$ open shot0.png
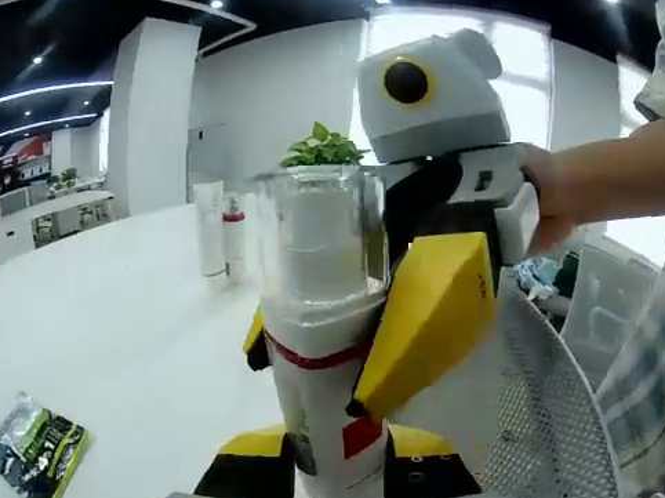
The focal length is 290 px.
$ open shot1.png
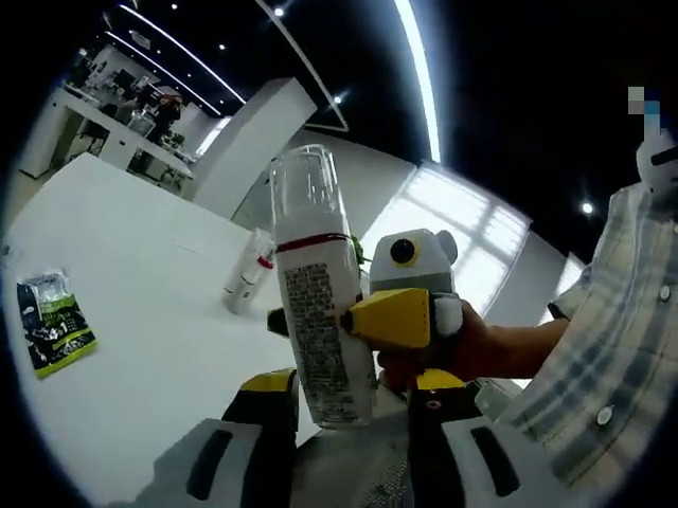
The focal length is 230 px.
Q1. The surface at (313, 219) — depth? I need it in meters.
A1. roughly 0.08 m

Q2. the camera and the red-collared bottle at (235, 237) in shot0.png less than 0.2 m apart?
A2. no

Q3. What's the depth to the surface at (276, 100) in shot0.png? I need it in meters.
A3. roughly 2.80 m

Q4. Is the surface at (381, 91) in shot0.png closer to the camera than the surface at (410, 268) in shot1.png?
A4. yes

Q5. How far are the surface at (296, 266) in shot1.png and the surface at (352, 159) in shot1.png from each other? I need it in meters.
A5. roughly 3.41 m

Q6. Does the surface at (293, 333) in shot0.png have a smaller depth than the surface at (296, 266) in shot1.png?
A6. yes

